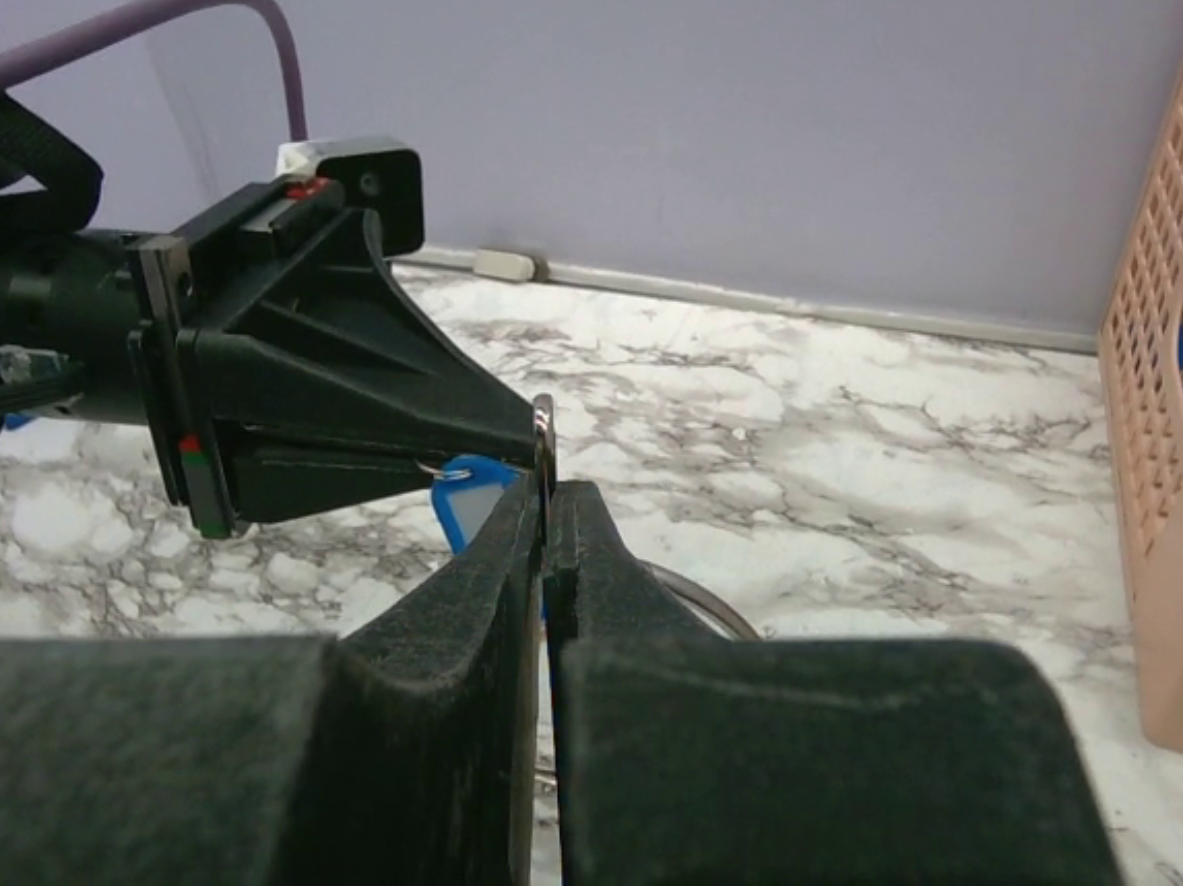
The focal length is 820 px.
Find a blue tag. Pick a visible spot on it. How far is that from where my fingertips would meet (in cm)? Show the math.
Where the fingertips would meet: at (550, 494), depth ≈ 14.9 cm
Blue tag: at (471, 484), depth ≈ 19.3 cm
Forward = object depth - fingertip depth = 19.3 - 14.9 = 4.4 cm
Right of the fingertips ≈ -2.1 cm
Down from the fingertips ≈ 0.3 cm
Straight-line distance = √(forward² + right² + down²) = √(4.4² + (-2.1)² + 0.3²) = 4.9 cm
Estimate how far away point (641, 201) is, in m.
0.657
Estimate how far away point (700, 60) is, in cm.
56.7
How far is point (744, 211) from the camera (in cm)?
62.5
